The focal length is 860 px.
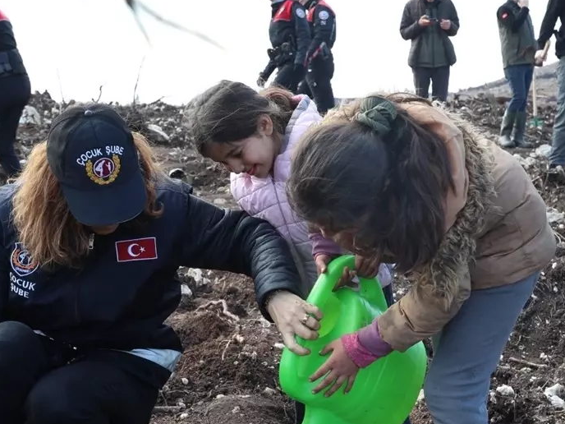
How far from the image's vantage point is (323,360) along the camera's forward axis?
6.20 ft

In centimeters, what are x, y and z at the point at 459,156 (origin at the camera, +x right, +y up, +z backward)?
(34, 11, -168)

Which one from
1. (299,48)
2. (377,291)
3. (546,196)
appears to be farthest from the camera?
(299,48)

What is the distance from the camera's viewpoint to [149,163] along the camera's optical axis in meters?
2.09

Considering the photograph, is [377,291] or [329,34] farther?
[329,34]

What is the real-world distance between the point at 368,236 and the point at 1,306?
983 mm

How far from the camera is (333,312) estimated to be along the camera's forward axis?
1.94 m

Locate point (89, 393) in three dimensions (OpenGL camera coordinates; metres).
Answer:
(-0.45, -0.42, -1.98)

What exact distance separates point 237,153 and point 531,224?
0.73 m

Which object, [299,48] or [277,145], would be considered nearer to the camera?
[277,145]

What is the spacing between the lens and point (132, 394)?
6.87 feet

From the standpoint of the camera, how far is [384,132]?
161cm

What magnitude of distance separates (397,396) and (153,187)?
759mm

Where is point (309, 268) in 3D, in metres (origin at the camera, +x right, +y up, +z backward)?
(0.07, -0.15, -2.28)

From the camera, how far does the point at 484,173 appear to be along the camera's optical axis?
1.75 meters

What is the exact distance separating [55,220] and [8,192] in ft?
0.69

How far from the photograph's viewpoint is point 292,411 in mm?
3019

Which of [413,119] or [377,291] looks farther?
[377,291]

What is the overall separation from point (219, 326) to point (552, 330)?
4.69 feet

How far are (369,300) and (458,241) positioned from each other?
368 millimetres

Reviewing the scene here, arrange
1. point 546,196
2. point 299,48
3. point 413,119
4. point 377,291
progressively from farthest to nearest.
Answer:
point 299,48 → point 546,196 → point 377,291 → point 413,119

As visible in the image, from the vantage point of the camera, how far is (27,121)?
971cm

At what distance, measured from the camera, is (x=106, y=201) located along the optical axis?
1889mm
